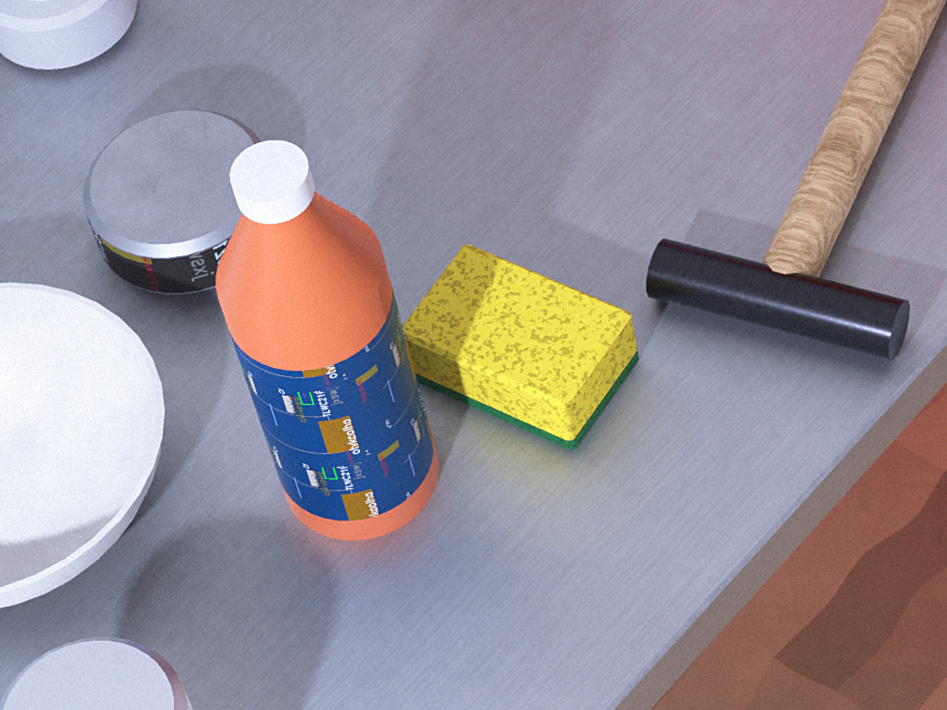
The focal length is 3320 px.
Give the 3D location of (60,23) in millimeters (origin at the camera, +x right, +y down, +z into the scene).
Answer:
(-192, -155, 1548)

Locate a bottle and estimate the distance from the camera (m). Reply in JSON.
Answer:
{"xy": [324, 351], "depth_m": 1.287}

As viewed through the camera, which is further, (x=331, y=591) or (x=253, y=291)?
(x=331, y=591)

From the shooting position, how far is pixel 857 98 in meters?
1.46

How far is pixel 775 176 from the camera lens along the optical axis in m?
1.48

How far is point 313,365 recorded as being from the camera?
4.240 feet

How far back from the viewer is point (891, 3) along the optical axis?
149.4 centimetres

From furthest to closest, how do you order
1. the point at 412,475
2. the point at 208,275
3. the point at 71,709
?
the point at 208,275 > the point at 412,475 > the point at 71,709

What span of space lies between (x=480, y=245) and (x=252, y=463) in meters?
0.15

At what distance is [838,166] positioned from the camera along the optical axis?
144.1cm

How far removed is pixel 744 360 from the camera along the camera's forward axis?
1418 mm

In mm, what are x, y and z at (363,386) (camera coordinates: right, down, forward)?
(-43, 13, 1313)

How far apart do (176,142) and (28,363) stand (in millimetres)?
124

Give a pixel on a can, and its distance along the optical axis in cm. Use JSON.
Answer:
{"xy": [167, 199], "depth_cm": 147.2}

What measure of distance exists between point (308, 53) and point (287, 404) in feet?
0.95

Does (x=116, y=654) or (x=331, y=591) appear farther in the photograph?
(x=331, y=591)

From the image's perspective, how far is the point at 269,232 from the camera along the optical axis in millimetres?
1259

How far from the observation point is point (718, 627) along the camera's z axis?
1369 millimetres

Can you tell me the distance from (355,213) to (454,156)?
0.05m
